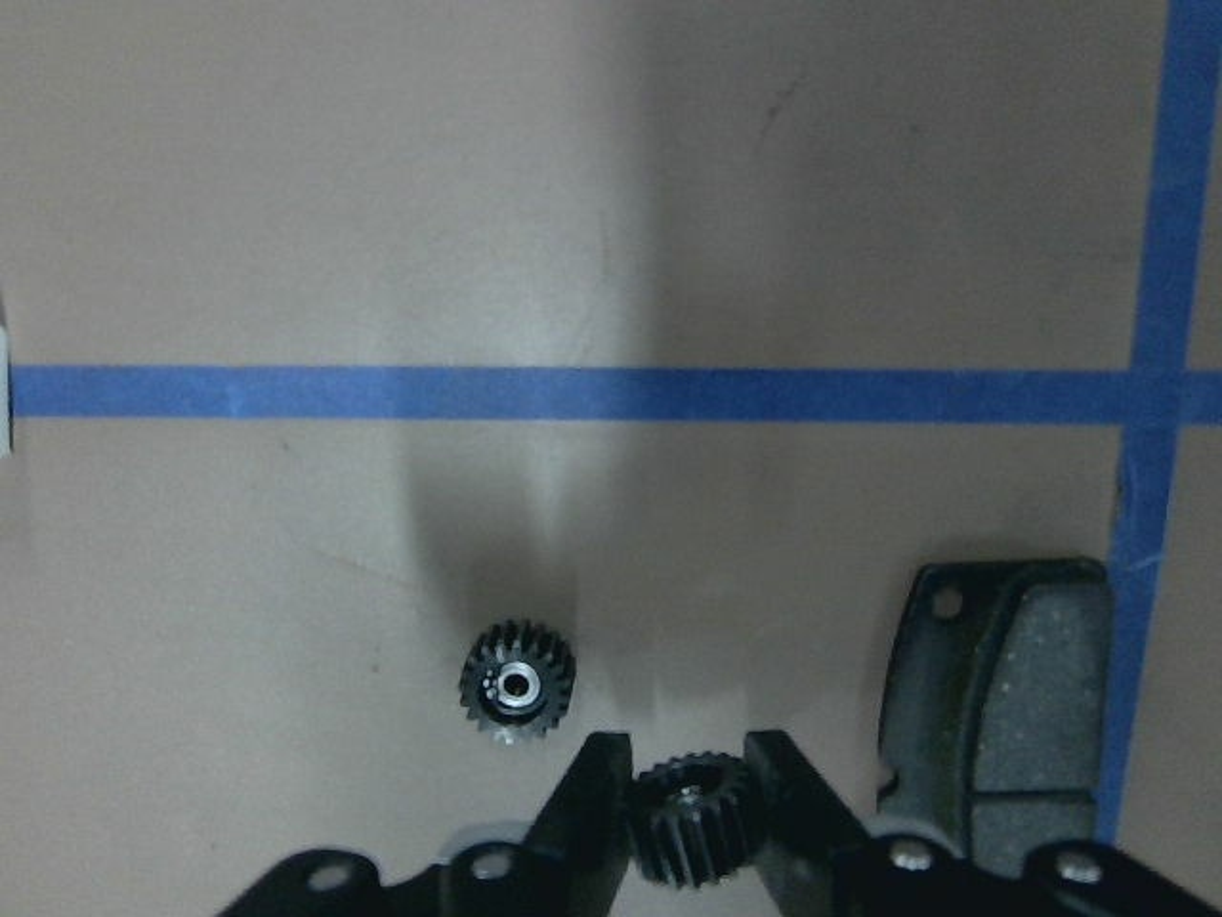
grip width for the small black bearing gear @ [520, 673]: 22 millimeters
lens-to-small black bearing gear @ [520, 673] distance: 171 millimeters
